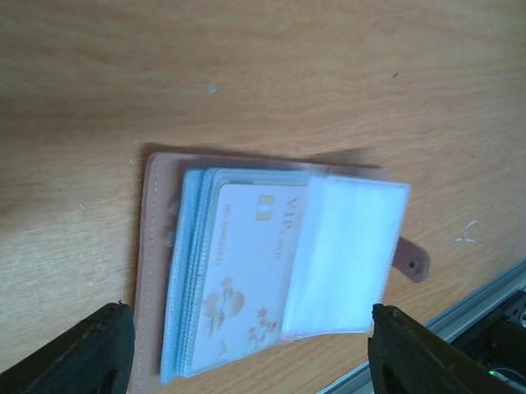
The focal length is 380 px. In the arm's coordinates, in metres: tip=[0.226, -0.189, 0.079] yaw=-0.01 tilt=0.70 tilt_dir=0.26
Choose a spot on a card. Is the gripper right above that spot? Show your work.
Card: at (258, 216)
Where the gripper would land: (145, 243)
Offset right in the picture ≈ 0.050 m
Offset up in the picture ≈ 0.002 m
Picture right, in the arm's axes = (cos(yaw), sin(yaw)) = (cos(-0.01), sin(-0.01)) = (1.000, -0.010)
Picture up, in the arm's axes = (-sin(yaw), cos(yaw)) = (0.010, 1.000)
Move = offset right × picture right + offset up × picture up = 0.050 × (1.000, -0.010) + 0.002 × (0.010, 1.000) = (0.050, 0.002) m
Goal = tip + move = (0.226, -0.189) + (0.050, 0.002) = (0.276, -0.187) m
Distance to move = √(0.050² + 0.002²) = 0.050 m
Lined up (within 0.02 m)? 0.050 ≥ 0.02, so no
